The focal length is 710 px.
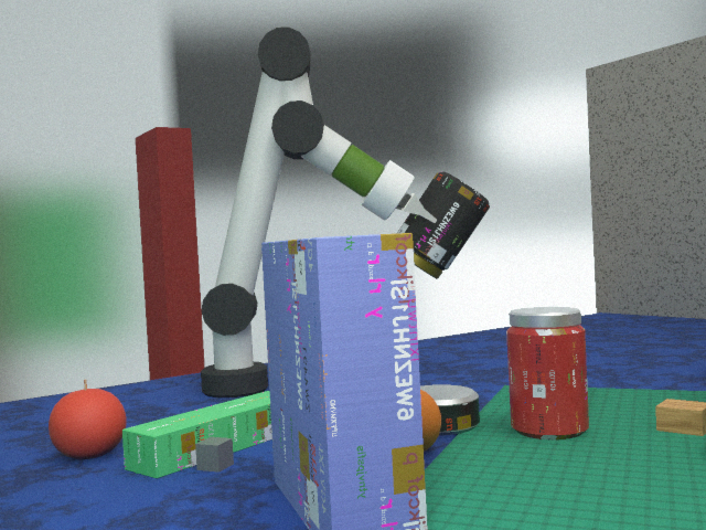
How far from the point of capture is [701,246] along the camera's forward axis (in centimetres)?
151.1

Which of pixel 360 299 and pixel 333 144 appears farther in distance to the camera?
pixel 333 144

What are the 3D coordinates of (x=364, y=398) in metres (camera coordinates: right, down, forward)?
(0.007, 0.082, 0.440)

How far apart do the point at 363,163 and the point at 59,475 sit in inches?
21.23

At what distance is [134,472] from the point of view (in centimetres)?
64.2

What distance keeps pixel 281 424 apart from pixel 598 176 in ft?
4.47

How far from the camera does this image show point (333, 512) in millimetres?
434

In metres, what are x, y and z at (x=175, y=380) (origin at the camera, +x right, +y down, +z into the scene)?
(-0.274, 0.178, 1.100)

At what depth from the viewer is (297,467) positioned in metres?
0.51

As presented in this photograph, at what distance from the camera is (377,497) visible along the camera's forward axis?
443mm

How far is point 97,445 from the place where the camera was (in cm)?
67.2

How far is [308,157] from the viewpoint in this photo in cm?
97.4

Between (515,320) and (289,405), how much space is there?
0.880 ft

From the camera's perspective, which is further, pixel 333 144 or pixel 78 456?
pixel 333 144

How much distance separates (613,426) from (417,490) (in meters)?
0.34

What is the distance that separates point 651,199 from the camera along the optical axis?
5.244ft

